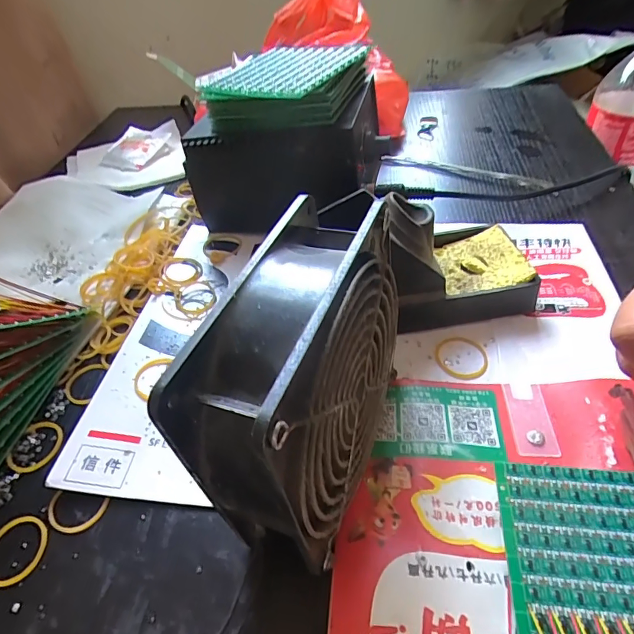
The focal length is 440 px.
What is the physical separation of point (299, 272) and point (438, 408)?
12.5 centimetres

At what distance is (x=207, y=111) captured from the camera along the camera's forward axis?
323 mm

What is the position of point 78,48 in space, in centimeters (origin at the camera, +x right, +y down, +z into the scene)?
(-43.1, -48.6, 79.8)

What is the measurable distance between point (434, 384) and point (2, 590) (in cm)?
23.6

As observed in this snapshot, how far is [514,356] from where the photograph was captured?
269 millimetres

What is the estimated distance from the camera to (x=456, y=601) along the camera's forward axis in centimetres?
18.0

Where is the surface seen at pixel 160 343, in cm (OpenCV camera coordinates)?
(-10.5, 1.8, 29.5)

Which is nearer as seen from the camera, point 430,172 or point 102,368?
point 102,368

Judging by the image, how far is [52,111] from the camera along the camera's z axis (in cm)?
48.6

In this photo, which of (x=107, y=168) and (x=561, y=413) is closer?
(x=561, y=413)

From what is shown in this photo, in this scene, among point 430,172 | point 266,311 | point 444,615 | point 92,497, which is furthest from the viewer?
point 430,172

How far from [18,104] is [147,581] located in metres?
0.48

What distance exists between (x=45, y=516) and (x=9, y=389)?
0.08 metres

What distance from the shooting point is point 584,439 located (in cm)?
22.3

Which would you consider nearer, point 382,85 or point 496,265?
point 496,265

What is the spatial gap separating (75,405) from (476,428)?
9.40 inches

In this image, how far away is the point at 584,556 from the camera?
0.18 metres

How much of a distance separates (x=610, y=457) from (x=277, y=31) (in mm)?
622

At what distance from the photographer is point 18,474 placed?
0.24 metres

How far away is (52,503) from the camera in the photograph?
229 millimetres

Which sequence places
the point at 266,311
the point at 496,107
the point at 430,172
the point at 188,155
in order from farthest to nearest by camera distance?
the point at 496,107, the point at 430,172, the point at 188,155, the point at 266,311

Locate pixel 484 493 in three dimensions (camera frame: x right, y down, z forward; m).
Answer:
(0.081, 0.085, 0.211)

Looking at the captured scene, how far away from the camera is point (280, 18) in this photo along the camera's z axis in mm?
553
